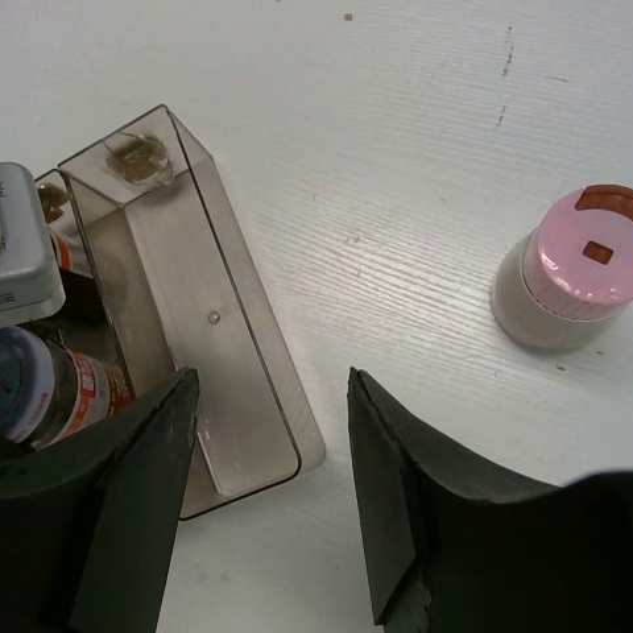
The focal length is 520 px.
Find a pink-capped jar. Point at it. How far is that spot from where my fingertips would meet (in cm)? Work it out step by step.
Where the fingertips would meet: at (272, 381), depth ≈ 14.9 cm
Pink-capped jar: at (600, 249), depth ≈ 19.1 cm
Ahead = object depth - fingertip depth = 19.1 - 14.9 = 4.2 cm
Right of the fingertips ≈ 12.0 cm
Down from the fingertips ≈ -4.4 cm
Straight-line distance = √(ahead² + right² + down²) = √(4.2² + 12.0² + (-4.4)²) = 13.5 cm
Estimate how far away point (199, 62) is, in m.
0.379
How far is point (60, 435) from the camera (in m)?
0.250
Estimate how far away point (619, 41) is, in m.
0.300
